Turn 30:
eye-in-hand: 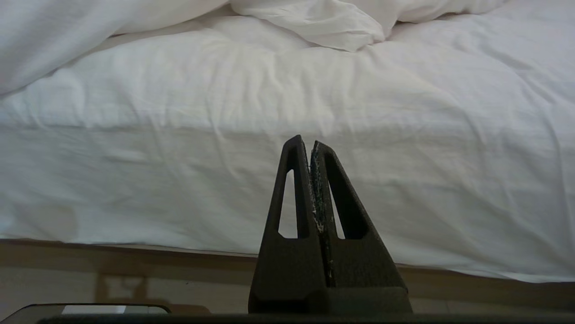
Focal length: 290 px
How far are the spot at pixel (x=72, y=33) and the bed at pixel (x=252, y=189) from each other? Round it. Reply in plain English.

It comes to 0.29 meters.

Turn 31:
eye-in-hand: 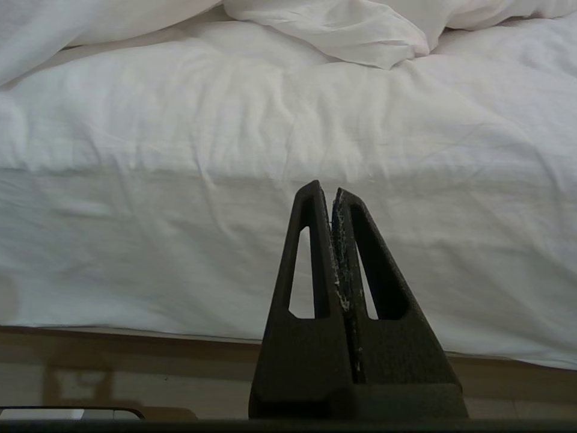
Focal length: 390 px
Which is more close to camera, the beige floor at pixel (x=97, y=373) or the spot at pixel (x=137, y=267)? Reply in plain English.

Should be the spot at pixel (x=137, y=267).

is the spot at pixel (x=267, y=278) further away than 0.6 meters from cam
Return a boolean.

False

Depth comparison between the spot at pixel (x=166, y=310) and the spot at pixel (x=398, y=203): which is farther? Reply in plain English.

Farther: the spot at pixel (x=166, y=310)

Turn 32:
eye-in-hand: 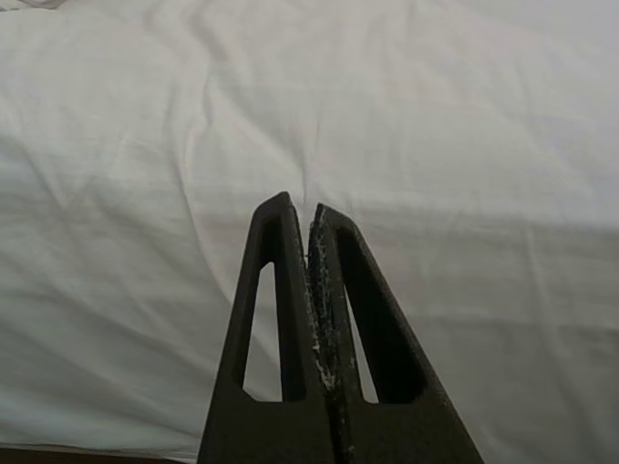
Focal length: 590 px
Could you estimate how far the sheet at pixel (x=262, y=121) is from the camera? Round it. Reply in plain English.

It's roughly 0.32 meters from the lens.

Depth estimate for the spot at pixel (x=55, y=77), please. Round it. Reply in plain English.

0.33 meters or so.

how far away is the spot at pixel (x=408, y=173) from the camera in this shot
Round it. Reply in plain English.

Close to 0.30 meters.

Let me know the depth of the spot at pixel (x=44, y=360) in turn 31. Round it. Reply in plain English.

Approximately 0.75 meters.

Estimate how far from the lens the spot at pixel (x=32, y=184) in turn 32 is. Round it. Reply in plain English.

Its depth is about 0.30 meters.

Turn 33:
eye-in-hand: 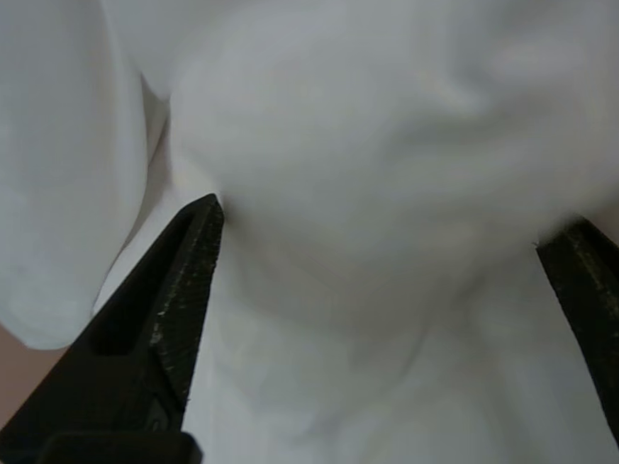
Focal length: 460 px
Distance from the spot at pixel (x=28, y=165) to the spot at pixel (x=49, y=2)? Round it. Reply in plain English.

I'd say 0.12 meters.

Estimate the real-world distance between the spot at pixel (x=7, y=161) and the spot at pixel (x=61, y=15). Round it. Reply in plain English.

Around 0.12 meters.

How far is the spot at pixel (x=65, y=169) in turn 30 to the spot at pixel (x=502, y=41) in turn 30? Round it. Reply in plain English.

They're about 0.62 meters apart.

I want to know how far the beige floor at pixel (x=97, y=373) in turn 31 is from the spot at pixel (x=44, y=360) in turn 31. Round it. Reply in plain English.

That's roughly 0.11 meters.

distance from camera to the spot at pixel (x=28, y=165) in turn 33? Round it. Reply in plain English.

0.28 meters from the camera.

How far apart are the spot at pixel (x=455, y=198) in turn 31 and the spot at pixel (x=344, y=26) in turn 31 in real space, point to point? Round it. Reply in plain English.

About 0.21 meters.

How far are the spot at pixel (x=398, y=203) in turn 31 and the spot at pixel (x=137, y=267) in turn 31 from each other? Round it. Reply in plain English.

Looks like 0.27 meters.

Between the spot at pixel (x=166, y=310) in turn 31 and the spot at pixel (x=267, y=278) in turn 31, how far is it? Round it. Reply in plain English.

About 0.13 meters apart.

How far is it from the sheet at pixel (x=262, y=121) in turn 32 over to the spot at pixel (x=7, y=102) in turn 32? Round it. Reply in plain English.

I get 0.14 meters.

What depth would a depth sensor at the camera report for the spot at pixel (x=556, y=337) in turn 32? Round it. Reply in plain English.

The spot at pixel (x=556, y=337) in turn 32 sits about 0.33 meters away.

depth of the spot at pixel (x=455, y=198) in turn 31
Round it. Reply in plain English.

Close to 0.31 meters.

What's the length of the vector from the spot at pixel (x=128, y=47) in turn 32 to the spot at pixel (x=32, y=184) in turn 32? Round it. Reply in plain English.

Estimated: 0.11 meters.

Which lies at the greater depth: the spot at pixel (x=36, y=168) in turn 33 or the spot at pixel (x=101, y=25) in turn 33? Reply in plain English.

The spot at pixel (x=36, y=168) in turn 33 is farther.

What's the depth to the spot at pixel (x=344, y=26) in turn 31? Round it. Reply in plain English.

0.38 meters from the camera.

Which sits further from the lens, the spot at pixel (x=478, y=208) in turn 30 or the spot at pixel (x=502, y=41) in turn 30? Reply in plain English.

My answer is the spot at pixel (x=502, y=41) in turn 30.

